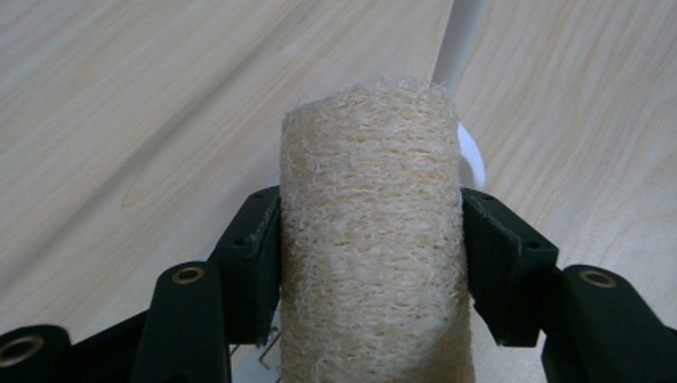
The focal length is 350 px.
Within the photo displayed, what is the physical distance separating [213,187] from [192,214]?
1.4 cm

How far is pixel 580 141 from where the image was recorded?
0.477 feet

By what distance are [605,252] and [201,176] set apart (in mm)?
160

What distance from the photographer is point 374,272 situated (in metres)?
0.064

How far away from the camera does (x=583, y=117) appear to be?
0.150 meters

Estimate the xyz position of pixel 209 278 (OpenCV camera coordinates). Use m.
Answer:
(-0.024, 0.016, 0.063)

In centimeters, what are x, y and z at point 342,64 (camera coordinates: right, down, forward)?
(0.2, -6.1, 16.6)

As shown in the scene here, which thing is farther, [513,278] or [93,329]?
[93,329]

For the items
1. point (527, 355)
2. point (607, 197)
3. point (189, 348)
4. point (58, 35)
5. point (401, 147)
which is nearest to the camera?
point (189, 348)

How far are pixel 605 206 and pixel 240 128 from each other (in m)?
0.153

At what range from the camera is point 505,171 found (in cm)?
14.1

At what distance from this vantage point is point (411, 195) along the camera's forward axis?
6.7 cm

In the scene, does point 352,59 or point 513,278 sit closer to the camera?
point 513,278

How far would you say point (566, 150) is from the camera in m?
0.144

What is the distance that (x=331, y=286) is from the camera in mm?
66

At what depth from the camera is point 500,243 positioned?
71 millimetres

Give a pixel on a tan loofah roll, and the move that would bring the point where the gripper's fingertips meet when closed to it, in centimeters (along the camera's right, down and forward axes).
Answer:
(371, 240), offset (-0.3, 0.2, -4.8)

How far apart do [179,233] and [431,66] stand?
134 mm
